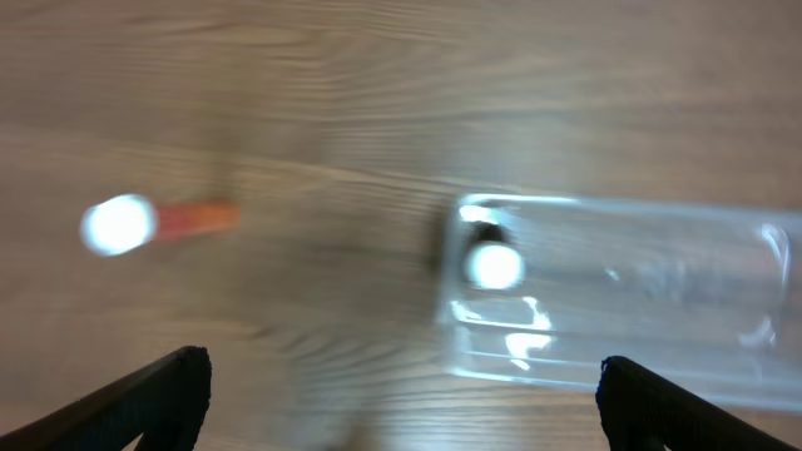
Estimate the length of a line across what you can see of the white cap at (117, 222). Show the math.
True span: about 3.3 cm
Edge pixels: (108, 201), (129, 249)
Apparent span = sqrt((129 - 108)^2 + (249 - 201)^2) = 52 px
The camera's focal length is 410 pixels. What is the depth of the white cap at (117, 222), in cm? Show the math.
Depth = focal length * true span / apparent span = 410 * 3.3 / 52 = 26.0 cm
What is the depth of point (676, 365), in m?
0.372
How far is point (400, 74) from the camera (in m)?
0.371
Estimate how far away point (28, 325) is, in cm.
40.9
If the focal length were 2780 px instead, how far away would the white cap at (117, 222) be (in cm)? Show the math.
Depth = focal length * true span / apparent span = 2780 * 3.3 / 52 = 176.4 cm
